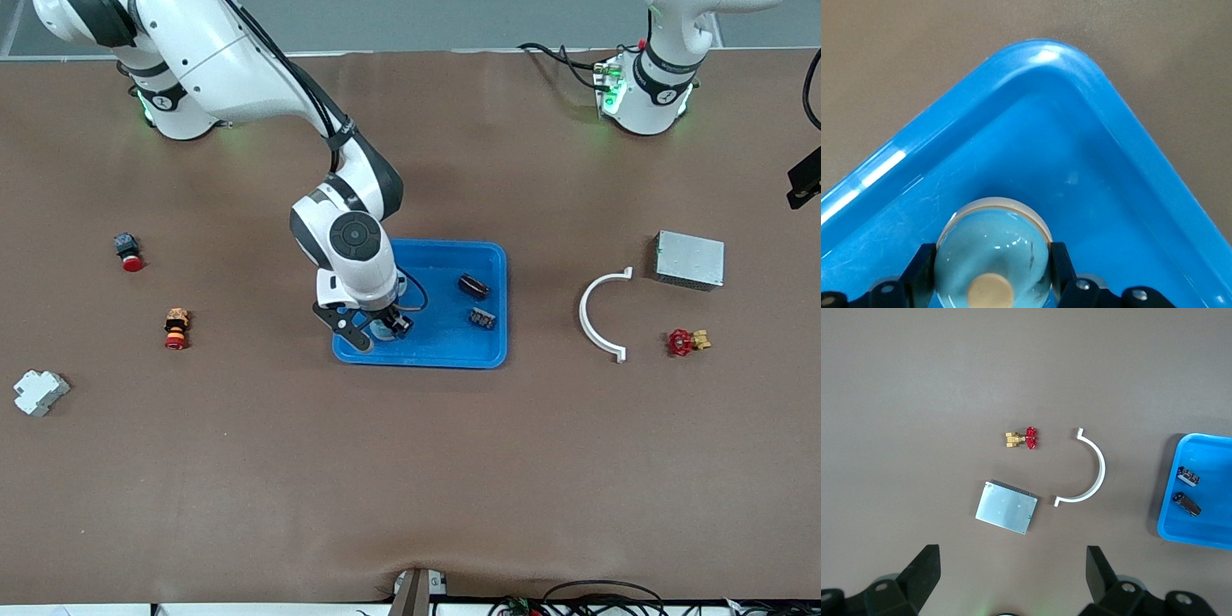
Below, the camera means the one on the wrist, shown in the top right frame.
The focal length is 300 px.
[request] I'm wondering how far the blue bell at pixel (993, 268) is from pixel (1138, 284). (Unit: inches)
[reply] 4.2 in
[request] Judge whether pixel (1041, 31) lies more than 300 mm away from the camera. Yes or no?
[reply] no
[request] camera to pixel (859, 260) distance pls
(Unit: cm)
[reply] 18.4 cm
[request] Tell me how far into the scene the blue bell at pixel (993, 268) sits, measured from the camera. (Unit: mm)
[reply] 130 mm
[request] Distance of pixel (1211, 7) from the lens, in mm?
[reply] 166 mm
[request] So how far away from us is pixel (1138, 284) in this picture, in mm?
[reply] 189 mm
